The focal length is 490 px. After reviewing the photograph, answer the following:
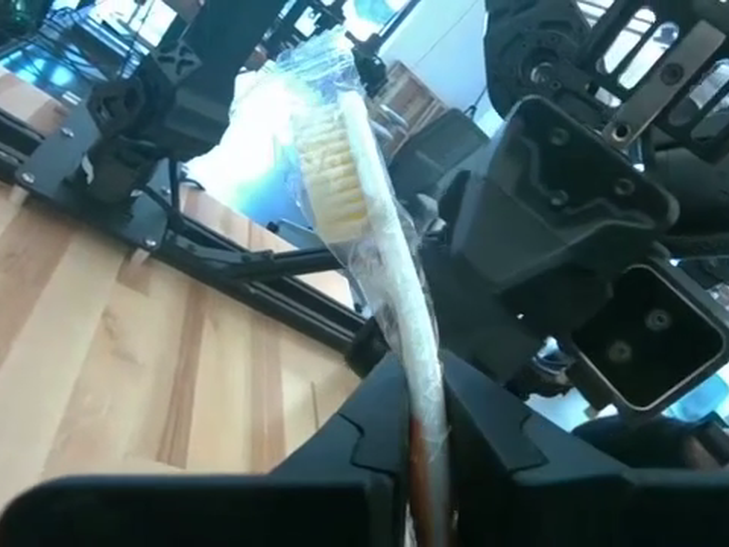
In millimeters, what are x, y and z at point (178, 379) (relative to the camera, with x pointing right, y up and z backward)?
(-153, -87, -409)

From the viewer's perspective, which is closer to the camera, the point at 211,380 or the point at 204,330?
the point at 211,380

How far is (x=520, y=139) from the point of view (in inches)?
6.02

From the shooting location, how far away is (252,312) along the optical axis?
1.792 ft

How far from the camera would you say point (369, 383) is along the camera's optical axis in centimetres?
8.6

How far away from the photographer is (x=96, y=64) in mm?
2088

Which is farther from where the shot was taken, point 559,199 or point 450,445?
point 559,199

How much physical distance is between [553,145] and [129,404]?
13.34 inches

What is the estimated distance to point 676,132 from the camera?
15.5 cm

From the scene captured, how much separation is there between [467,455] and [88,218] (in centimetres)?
45.2

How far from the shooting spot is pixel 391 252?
93 mm

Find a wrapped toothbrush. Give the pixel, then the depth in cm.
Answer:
[372,260], 9.5 cm

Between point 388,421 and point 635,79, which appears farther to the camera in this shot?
point 635,79

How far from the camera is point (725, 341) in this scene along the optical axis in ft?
0.550

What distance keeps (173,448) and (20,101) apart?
0.403 meters

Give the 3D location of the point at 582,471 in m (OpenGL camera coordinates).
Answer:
(0.026, -0.023, -0.056)

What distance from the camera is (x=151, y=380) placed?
0.388 m

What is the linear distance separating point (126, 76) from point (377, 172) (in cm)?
40.1
